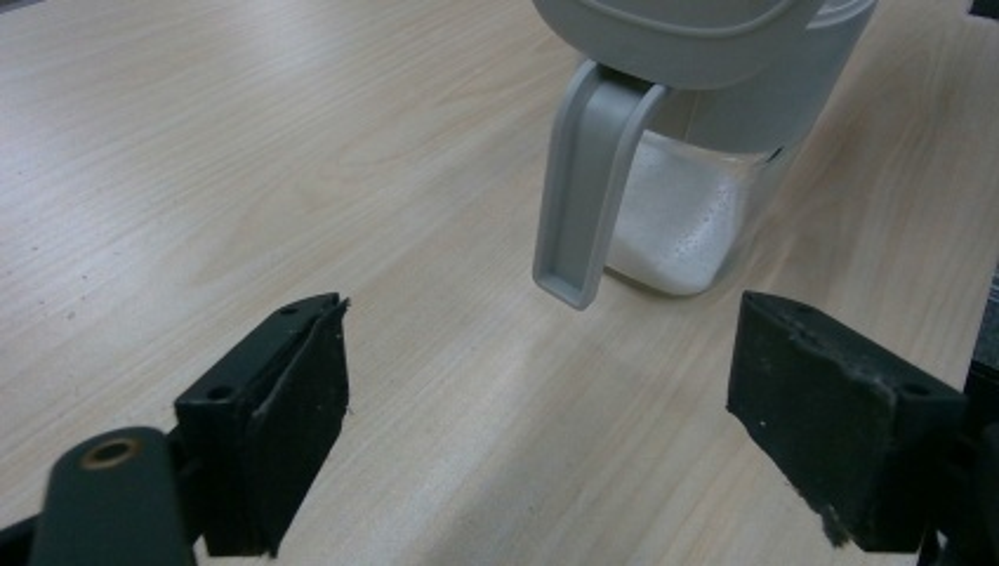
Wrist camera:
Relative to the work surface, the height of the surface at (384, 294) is zero centimetres.
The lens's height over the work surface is sixteen centimetres.
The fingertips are six centimetres off the work surface.
